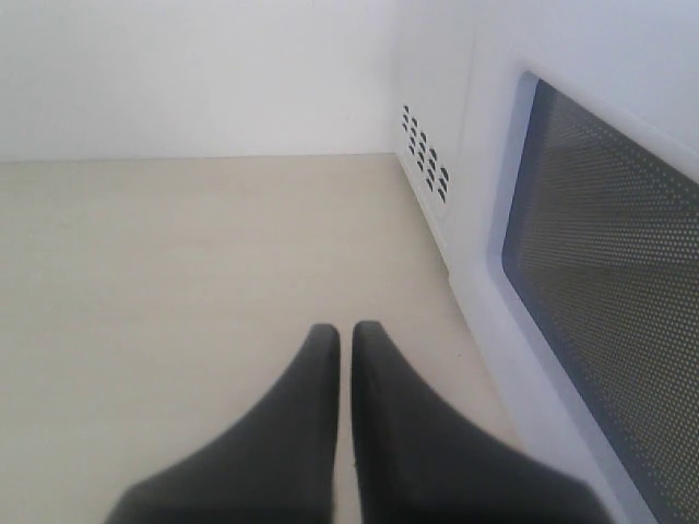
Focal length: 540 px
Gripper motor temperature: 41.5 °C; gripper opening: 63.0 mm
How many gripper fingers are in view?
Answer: There are two gripper fingers in view.
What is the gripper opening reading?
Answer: The gripper opening reads 63.0 mm.
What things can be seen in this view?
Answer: Beige surface, white walls, vent holes, dark mesh panel, gripper fingers
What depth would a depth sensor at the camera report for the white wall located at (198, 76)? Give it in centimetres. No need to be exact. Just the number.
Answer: 52
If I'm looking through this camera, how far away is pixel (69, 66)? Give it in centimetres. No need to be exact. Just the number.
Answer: 51
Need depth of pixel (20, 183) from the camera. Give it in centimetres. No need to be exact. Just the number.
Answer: 54
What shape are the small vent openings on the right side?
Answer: The vent openings are small ovals.
